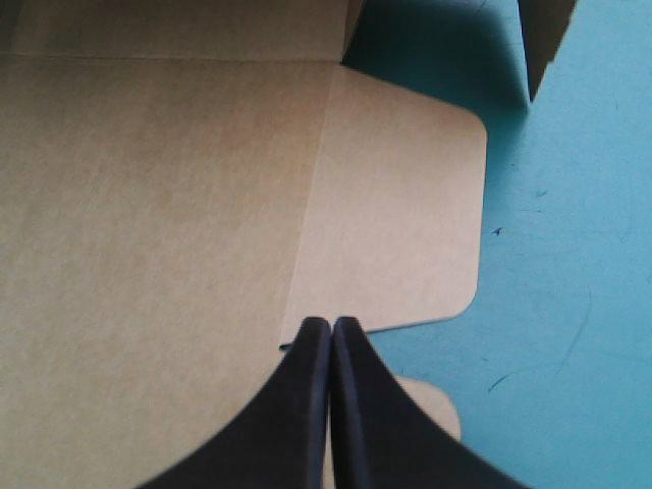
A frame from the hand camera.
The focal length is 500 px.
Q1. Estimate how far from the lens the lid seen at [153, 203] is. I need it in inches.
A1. About 11.7 in from the camera.

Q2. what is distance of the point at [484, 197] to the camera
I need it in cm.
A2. Approximately 27.4 cm.

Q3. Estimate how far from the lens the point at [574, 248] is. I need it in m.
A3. Its depth is about 0.258 m.

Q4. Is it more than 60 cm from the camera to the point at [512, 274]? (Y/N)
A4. N

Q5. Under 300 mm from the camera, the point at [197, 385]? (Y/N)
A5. Y

